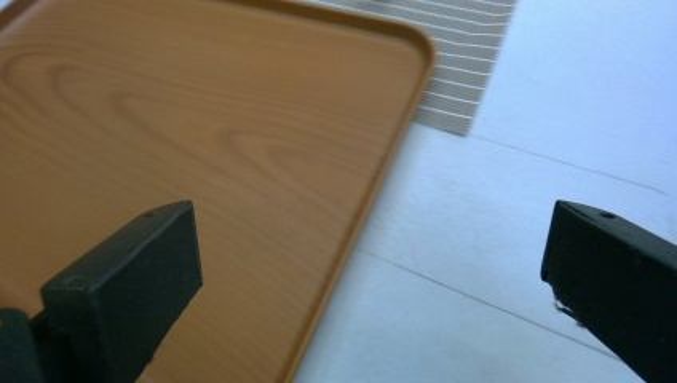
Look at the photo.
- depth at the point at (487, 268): 0.172 m
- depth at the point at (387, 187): 0.198 m
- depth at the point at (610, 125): 0.201 m
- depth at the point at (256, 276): 0.179 m
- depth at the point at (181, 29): 0.281 m
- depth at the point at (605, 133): 0.199 m
